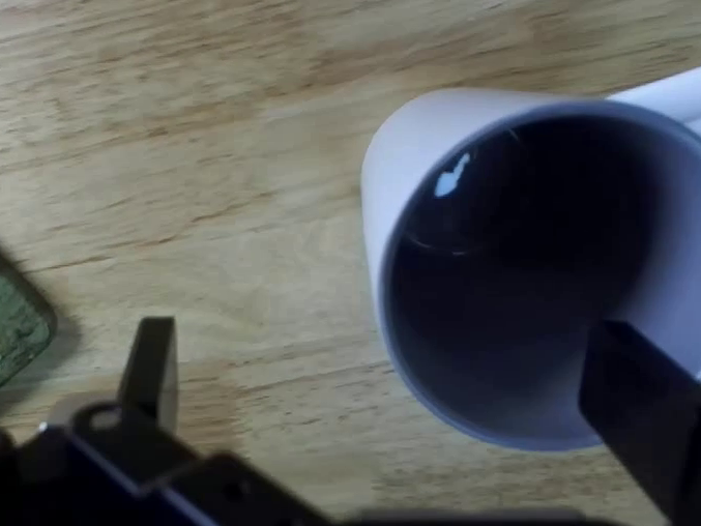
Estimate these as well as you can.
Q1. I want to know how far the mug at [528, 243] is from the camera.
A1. Roughly 11 in

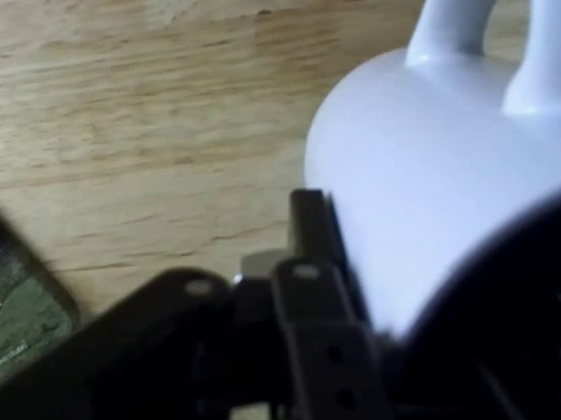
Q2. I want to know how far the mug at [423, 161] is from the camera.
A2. Roughly 5 in

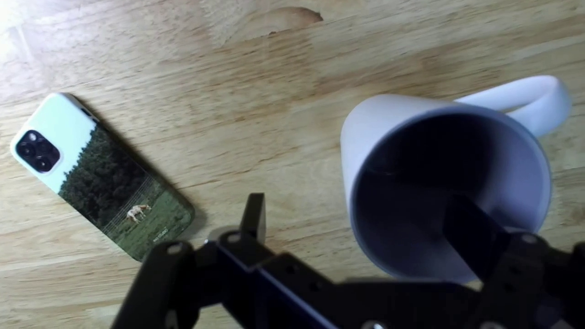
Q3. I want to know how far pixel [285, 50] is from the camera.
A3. Roughly 10 in

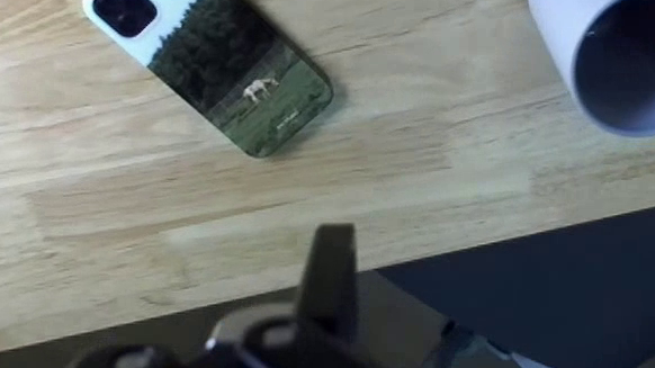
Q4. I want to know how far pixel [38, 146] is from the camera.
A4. Roughly 22 in

